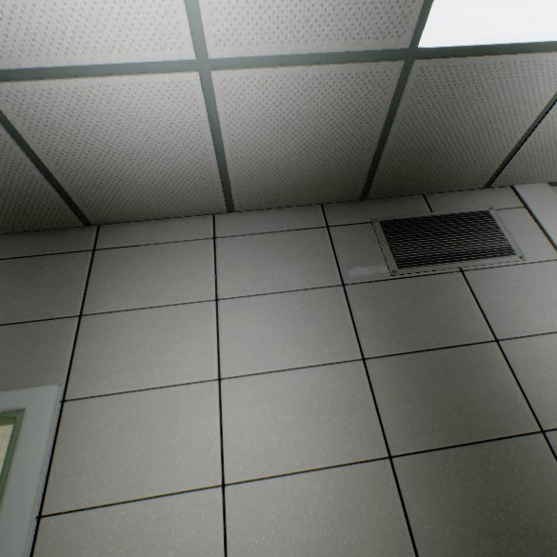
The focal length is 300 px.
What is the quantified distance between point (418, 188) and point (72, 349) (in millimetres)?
2539

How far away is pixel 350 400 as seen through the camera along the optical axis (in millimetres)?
1617

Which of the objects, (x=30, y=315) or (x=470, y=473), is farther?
(x=30, y=315)

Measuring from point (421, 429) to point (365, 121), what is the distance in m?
1.71

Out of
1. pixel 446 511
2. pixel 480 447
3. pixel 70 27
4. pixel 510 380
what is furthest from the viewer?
pixel 510 380

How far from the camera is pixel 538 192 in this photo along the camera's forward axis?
7.76ft

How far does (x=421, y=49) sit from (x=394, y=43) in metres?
0.16

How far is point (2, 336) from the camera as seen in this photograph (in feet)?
5.87

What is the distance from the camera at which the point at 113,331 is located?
1.81 meters

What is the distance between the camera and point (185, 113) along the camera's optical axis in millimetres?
1588

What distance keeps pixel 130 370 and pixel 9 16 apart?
1609 millimetres

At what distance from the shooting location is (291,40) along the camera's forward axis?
1.37m

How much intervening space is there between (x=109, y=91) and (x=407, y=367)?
6.80ft

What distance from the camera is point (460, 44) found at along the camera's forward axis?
147 centimetres

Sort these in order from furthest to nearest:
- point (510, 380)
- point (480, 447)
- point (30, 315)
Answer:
point (30, 315) → point (510, 380) → point (480, 447)

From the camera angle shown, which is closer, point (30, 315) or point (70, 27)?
point (70, 27)

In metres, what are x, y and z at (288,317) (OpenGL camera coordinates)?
(0.06, -0.24, -1.86)

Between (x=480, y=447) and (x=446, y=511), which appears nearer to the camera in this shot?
(x=446, y=511)

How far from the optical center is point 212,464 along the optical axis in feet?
4.83

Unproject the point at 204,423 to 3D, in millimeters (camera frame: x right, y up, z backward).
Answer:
(-379, -742, -1561)

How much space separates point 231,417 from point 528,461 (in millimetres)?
1486

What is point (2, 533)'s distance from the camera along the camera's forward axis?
1.32 m

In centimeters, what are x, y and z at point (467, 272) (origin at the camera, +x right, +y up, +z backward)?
(127, 4, -202)
